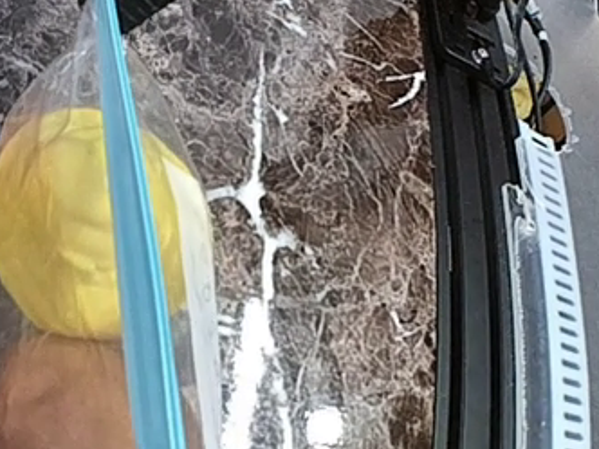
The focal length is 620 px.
(1) If you measured straight from the surface at 497,260 to the surface at 42,406 with a ruler, what would you get?
Solution: Measured in 3D, the distance from the surface at 497,260 to the surface at 42,406 is 0.288 meters.
(2) I'd like to know the distance between the surface at 423,94 and the surface at 13,69.
Solution: A string stretched from the surface at 423,94 to the surface at 13,69 would measure 0.258 meters.
(3) Depth check: is the surface at 53,271 in front of the surface at 423,94 from the camera's point of view? Yes or no?
Solution: Yes
(4) Judging from the image, how far is the surface at 547,325 from the surface at 258,314?
Solution: Going straight from the surface at 547,325 to the surface at 258,314 covers 0.194 meters.
(5) checking depth order, the surface at 497,260 or the surface at 258,314 nearer the camera?
Solution: In this photo, of the surface at 497,260 and the surface at 258,314, the one closer to the camera is the surface at 258,314.
